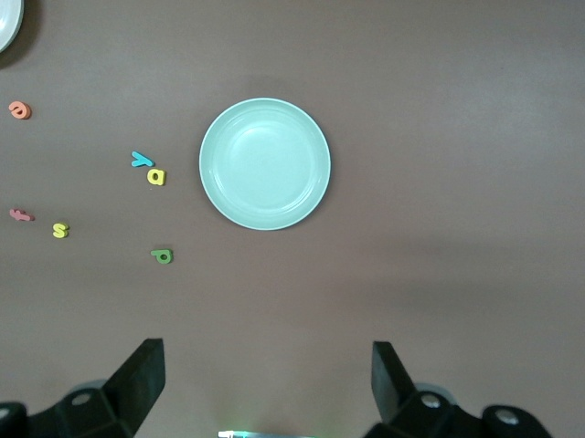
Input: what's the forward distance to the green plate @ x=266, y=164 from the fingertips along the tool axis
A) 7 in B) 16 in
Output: B)
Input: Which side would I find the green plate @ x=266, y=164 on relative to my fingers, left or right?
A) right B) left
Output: B)
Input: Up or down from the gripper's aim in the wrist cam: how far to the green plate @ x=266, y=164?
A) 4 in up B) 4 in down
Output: A)
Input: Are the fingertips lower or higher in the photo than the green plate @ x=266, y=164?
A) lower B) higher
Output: A)
